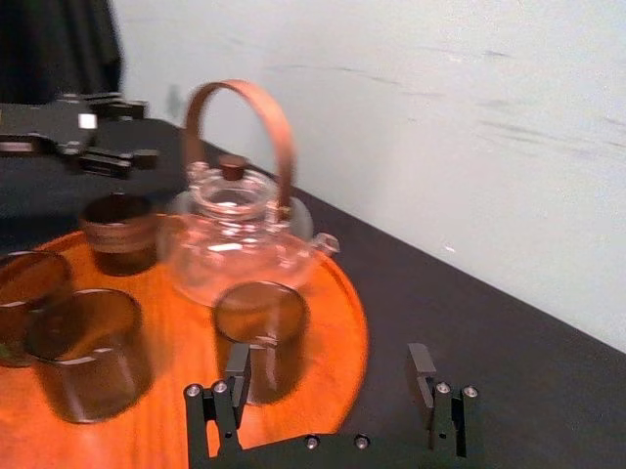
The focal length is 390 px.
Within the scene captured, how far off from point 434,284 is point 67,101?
41.6cm

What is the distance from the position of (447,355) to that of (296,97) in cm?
41.0

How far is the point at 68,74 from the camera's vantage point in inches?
36.15

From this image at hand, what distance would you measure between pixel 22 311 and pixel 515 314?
0.418 m

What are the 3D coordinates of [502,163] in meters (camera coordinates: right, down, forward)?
(0.190, -0.078, 0.390)

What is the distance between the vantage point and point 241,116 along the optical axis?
672 mm

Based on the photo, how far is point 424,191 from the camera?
46.5 cm

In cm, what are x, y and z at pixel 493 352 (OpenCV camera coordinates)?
(15.8, 9.9, 33.9)

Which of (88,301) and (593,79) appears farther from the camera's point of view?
(593,79)

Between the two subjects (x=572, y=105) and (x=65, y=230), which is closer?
(x=572, y=105)

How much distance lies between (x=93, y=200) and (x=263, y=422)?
277 mm

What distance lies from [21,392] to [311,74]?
0.470 metres

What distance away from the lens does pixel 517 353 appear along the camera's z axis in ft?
1.114

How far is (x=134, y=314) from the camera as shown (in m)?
0.264

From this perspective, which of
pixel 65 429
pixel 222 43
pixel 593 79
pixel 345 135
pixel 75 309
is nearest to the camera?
pixel 65 429

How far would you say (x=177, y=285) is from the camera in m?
0.350

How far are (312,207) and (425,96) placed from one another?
0.213m

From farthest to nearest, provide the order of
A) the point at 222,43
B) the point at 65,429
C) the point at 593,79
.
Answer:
the point at 222,43 → the point at 593,79 → the point at 65,429

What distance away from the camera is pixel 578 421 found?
0.933 feet

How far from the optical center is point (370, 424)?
0.882 feet

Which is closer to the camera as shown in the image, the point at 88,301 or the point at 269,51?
the point at 88,301

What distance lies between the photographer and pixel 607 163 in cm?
32.8

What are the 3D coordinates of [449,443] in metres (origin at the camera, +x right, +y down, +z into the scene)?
(0.048, 0.073, 0.137)
